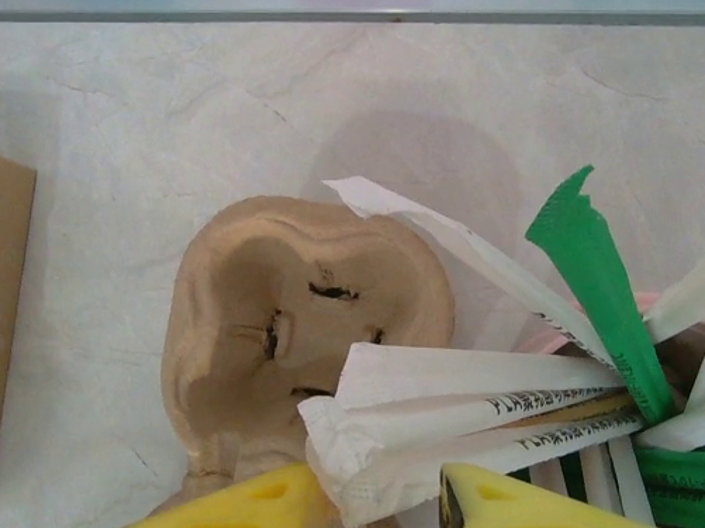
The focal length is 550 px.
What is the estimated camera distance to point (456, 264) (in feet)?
0.920

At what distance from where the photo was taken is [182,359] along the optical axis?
21.2 cm

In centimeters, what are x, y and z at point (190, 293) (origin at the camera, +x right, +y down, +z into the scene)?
(-6.2, 1.1, 21.4)

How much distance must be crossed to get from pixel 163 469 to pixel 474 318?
0.610ft

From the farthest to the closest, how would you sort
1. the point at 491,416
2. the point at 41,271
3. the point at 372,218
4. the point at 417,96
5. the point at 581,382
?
the point at 41,271 > the point at 417,96 > the point at 372,218 > the point at 581,382 > the point at 491,416

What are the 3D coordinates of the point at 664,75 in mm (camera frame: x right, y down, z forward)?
(157, -95, 272)

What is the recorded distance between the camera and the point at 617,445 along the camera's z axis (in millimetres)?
181

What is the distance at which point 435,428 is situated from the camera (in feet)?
0.341

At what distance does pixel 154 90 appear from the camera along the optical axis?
0.335 metres

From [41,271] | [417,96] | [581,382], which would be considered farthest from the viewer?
[41,271]

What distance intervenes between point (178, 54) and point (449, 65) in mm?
161

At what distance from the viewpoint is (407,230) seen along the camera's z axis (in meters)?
0.203

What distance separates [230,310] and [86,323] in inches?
5.85

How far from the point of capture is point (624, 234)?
265 mm

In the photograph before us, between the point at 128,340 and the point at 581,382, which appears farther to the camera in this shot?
the point at 128,340

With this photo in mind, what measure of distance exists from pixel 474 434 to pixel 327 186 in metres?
0.207

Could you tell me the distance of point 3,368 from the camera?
12.76 inches

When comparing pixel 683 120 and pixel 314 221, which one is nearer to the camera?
pixel 314 221

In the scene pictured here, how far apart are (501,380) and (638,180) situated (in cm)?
18.9

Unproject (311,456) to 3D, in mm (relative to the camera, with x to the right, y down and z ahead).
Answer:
(-7, 31, 89)

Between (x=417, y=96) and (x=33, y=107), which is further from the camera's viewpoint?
(x=33, y=107)

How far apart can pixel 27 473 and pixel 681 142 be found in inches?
15.55

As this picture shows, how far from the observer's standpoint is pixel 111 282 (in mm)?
323
